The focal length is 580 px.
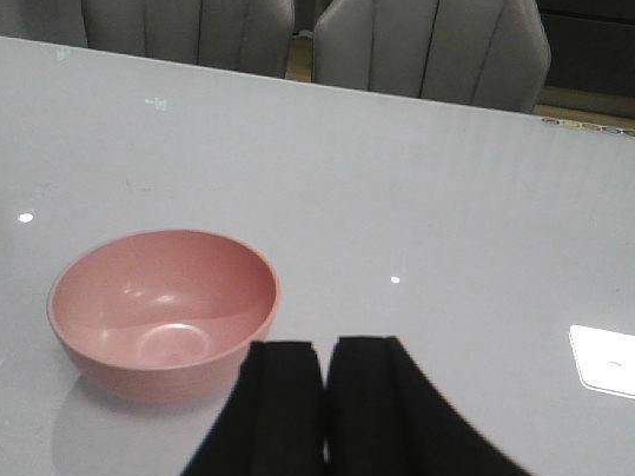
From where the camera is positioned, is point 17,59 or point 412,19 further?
point 412,19

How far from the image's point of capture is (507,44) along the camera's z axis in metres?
1.117

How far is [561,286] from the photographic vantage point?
495mm

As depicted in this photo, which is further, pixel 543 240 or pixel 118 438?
pixel 543 240

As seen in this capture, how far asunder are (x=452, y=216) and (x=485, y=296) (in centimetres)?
12.6

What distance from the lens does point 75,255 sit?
0.469 m

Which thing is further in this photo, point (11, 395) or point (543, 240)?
point (543, 240)

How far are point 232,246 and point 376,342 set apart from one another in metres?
0.295

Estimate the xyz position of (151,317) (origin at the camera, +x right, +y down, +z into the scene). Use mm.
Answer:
(-114, 54, 398)

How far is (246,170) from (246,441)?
1.811 feet

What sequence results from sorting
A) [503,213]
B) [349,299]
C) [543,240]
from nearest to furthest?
[349,299] < [543,240] < [503,213]

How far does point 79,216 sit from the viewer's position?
1.695ft

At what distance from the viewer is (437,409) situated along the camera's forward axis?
0.089m

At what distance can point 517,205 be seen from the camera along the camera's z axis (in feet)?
2.005

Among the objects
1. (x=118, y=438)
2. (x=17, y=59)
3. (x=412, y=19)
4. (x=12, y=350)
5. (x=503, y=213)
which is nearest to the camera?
(x=118, y=438)

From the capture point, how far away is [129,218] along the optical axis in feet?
1.711

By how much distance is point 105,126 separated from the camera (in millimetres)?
685

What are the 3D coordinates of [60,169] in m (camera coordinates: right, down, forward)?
(-0.261, -0.070, 0.588)

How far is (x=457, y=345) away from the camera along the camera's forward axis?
0.423m

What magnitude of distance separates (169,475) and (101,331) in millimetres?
106

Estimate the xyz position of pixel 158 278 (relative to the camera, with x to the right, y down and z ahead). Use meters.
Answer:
(-0.110, 0.028, 0.403)

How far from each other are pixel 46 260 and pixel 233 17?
0.935 m

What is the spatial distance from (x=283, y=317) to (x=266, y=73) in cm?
88.8
